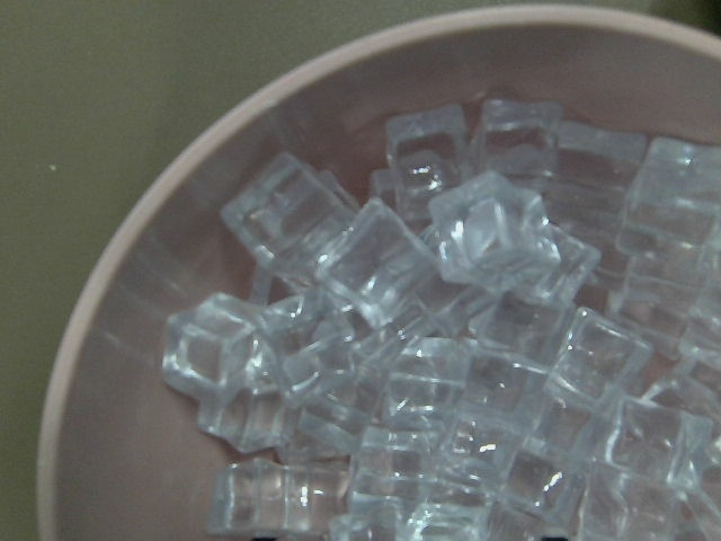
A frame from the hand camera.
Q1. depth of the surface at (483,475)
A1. Approximately 15.8 cm

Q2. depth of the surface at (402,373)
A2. Approximately 15.3 cm

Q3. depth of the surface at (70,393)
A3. Approximately 10.8 cm

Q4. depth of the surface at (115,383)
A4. Approximately 12.2 cm

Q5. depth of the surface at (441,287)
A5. Approximately 14.4 cm

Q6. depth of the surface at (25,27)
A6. Approximately 18.3 cm

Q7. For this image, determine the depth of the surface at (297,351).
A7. Approximately 14.7 cm

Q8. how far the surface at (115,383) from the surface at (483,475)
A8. Approximately 10.8 cm

